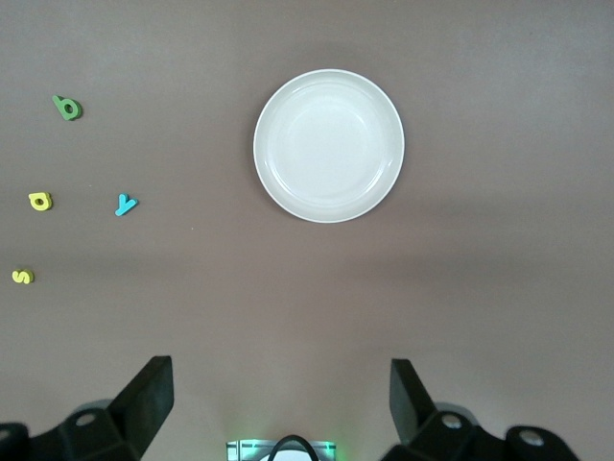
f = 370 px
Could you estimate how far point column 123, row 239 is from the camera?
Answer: 54.3 cm
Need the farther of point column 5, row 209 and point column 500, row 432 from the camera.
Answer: point column 500, row 432
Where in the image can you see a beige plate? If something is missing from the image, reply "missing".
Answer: column 329, row 146
